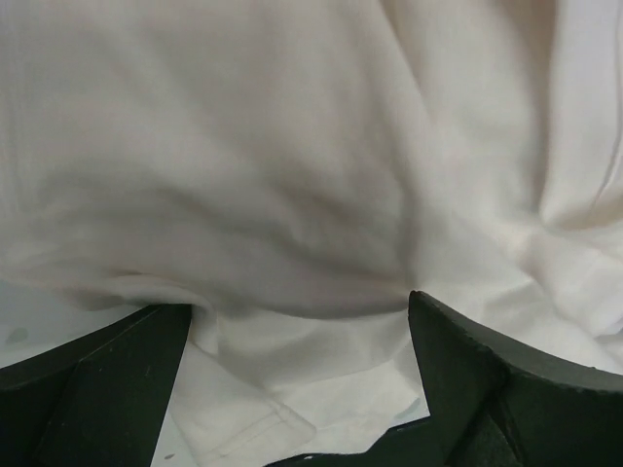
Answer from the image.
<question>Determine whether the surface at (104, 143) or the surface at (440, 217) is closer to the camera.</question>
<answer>The surface at (104, 143).</answer>
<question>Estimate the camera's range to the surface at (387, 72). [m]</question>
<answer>Roughly 0.115 metres.</answer>
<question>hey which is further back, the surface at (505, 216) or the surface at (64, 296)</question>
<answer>The surface at (505, 216).</answer>
